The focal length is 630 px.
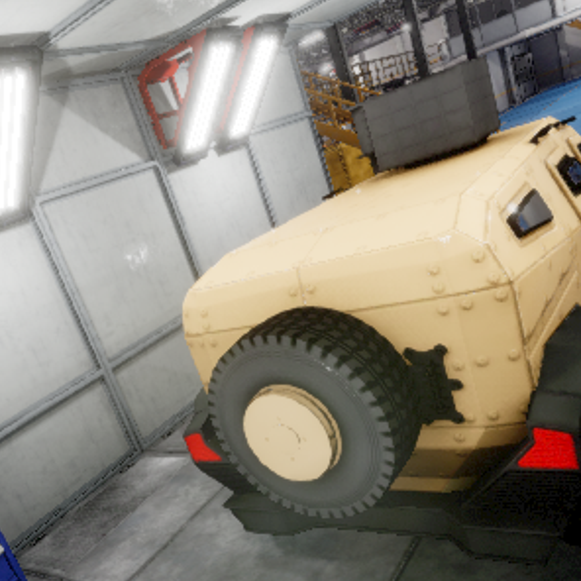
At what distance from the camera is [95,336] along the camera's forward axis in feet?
21.6

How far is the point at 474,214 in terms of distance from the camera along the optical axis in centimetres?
294

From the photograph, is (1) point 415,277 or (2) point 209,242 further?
(2) point 209,242

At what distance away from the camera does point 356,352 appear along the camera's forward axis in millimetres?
2765

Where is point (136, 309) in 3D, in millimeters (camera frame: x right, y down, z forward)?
(-1821, 249, 7219)

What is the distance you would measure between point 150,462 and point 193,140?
4.06 meters

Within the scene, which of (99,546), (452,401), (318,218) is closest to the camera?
(452,401)

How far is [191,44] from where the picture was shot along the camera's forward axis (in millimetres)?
7377

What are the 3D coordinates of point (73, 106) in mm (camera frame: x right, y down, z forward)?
(-2397, -1950, 6991)

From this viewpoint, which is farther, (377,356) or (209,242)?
(209,242)

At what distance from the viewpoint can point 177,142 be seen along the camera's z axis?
7912 mm

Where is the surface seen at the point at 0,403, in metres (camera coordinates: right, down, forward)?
(-2.75, 1.08, 5.60)

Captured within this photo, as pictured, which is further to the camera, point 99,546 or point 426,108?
point 99,546

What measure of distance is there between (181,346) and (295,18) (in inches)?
185

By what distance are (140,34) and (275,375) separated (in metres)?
4.92

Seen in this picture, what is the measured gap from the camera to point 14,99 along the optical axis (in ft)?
17.4

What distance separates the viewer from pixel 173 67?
8189 mm

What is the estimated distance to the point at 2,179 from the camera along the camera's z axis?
18.3 feet

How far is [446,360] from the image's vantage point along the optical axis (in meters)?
2.92

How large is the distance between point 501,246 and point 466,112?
196cm

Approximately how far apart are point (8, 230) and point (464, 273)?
4.79 m

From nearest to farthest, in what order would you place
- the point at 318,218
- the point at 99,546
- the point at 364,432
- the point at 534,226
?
1. the point at 364,432
2. the point at 534,226
3. the point at 318,218
4. the point at 99,546

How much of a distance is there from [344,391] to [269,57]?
6813mm
